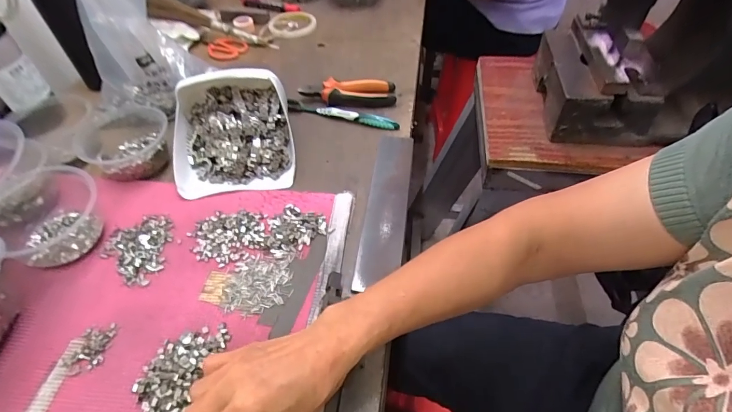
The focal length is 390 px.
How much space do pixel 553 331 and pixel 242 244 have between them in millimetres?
413

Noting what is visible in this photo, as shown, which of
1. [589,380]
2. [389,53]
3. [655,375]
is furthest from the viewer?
[389,53]

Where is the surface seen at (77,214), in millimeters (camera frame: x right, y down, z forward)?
(-343, 10, 468)

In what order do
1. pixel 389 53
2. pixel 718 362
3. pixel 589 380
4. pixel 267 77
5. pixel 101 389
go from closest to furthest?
pixel 718 362
pixel 101 389
pixel 589 380
pixel 267 77
pixel 389 53

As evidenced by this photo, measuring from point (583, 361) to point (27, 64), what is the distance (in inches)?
33.36

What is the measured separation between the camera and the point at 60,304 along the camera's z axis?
15.90 inches

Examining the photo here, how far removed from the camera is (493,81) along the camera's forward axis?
0.72m

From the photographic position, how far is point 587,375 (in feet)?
1.55

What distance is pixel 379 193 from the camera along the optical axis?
0.49 m

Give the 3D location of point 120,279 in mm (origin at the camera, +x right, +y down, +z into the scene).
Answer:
(-262, 78, 420)

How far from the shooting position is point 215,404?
0.29 meters

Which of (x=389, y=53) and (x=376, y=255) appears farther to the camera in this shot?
(x=389, y=53)

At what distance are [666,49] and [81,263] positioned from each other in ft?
2.69

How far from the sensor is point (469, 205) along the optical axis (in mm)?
684

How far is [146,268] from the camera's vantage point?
425 mm

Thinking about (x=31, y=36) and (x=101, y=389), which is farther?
(x=31, y=36)

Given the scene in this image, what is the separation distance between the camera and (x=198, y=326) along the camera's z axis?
0.38 meters

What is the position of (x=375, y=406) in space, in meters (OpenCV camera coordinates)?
(0.008, 0.174, 0.341)

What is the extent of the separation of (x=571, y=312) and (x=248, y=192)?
1.887 feet

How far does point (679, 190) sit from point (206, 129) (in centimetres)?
50.9

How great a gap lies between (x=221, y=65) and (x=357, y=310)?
62.1 centimetres

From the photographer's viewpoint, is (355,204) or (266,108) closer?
(355,204)

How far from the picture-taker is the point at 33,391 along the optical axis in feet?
1.16
